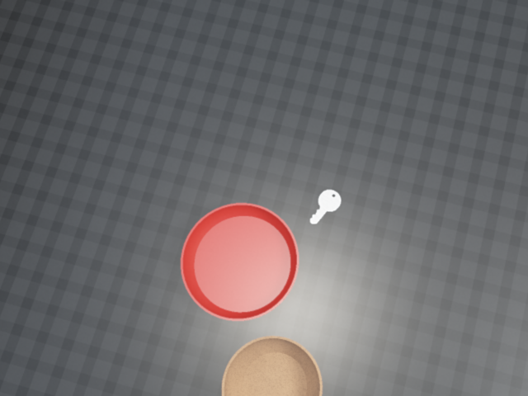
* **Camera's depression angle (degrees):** 75 degrees
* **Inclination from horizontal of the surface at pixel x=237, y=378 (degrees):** 55 degrees
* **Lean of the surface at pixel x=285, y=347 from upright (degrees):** 32 degrees
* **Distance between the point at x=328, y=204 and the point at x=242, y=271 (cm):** 11.2 cm
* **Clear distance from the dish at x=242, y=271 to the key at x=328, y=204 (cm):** 2.6 cm
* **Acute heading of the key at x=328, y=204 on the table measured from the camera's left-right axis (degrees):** 59 degrees
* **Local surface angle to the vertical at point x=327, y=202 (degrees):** 90 degrees
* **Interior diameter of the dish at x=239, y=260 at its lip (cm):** 11.3 cm
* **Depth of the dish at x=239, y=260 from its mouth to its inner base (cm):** 1.9 cm
